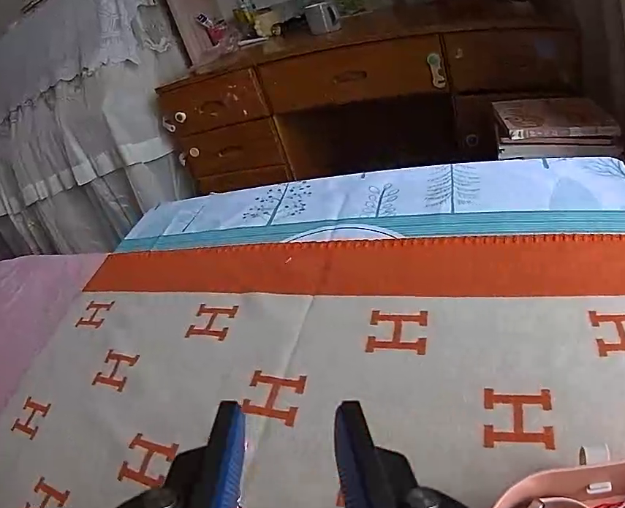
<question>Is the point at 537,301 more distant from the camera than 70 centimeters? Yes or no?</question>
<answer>No</answer>
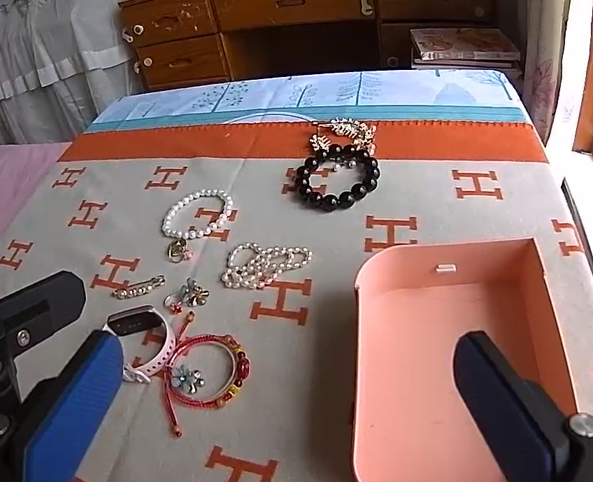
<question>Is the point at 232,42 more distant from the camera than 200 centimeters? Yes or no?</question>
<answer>No</answer>
